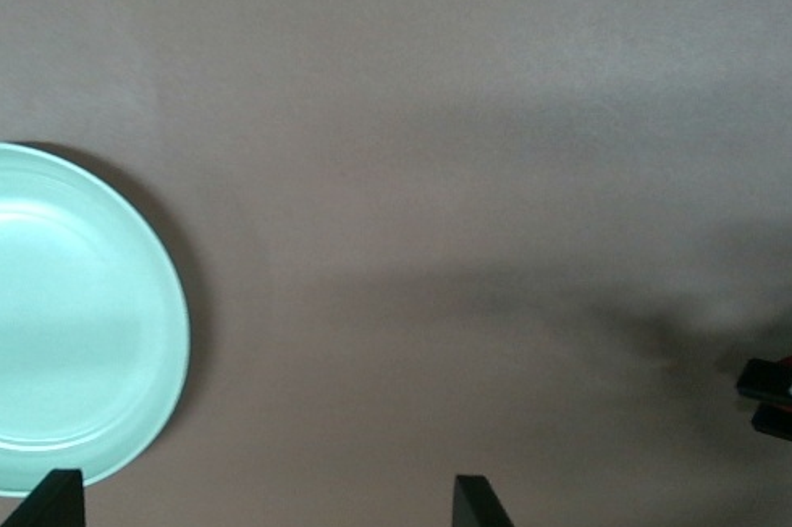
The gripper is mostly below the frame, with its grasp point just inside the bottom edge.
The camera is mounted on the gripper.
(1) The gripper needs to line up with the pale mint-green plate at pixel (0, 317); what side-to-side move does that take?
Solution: Left: 16.5 centimetres.
